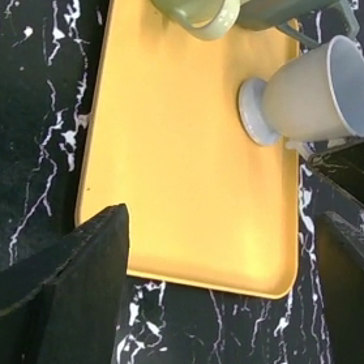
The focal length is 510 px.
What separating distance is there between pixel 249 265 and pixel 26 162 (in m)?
0.203

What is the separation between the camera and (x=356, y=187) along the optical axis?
1.268 feet

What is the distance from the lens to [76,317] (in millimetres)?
102

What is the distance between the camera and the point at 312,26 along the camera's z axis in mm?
571

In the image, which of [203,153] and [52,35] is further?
[203,153]

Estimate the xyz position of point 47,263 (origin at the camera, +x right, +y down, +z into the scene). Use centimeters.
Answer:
(-2.6, 1.6, 10.2)

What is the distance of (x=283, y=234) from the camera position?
1.498ft

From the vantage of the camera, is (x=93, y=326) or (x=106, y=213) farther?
(x=106, y=213)

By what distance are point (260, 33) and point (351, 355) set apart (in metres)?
0.428

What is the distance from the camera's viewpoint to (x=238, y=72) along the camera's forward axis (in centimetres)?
45.6

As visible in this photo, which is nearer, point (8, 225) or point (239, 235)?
point (8, 225)

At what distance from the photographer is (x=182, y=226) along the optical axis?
37.9 centimetres

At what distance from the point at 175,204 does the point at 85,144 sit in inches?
3.22

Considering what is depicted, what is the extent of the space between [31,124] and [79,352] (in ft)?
0.764

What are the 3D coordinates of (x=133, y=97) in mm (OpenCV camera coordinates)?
(-34, -61, 368)

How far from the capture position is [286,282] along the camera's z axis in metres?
0.439

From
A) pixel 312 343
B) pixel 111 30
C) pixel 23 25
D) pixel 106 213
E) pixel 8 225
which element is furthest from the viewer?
pixel 312 343

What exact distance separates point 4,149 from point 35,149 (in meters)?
0.019

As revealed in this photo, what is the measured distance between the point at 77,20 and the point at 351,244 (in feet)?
0.957

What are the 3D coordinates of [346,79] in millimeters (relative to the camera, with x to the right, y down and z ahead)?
(142, -89, 425)

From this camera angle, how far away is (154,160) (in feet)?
1.220

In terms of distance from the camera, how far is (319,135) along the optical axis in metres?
0.410

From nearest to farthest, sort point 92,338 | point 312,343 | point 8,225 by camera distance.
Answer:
point 92,338 → point 8,225 → point 312,343
